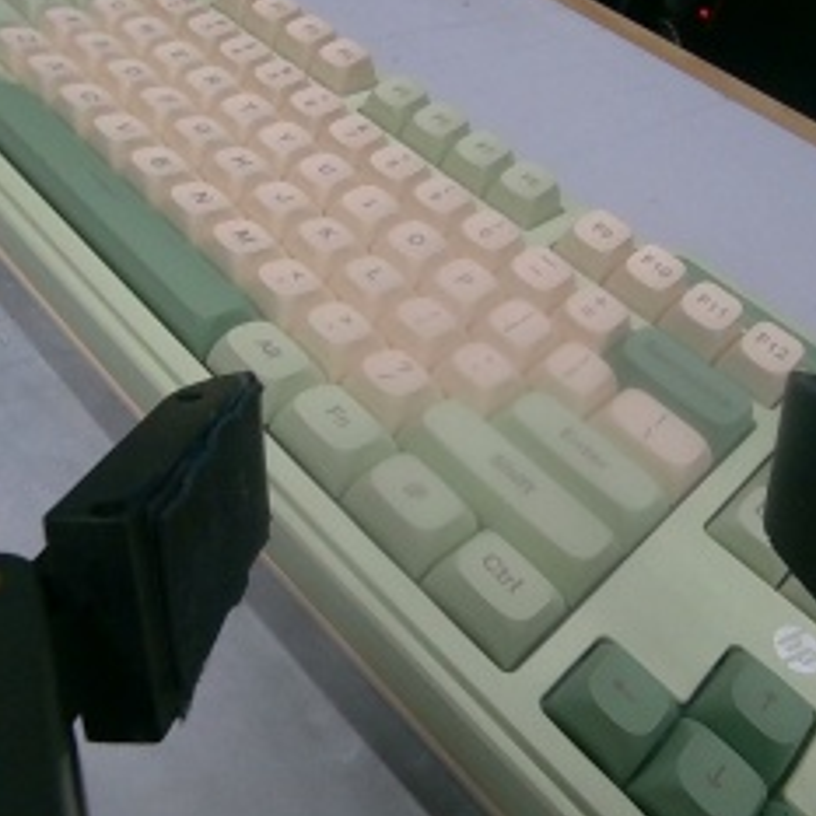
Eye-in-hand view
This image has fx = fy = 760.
the Ctrl key located at (499, 597) width across (cm): 2.1
nearest pick (the green space bar located at (162, 267), the Ctrl key located at (499, 597)): Ctrl key
the green space bar located at (162, 267) ↔ the keyboard located at (253, 211) distance (cm): 3.5
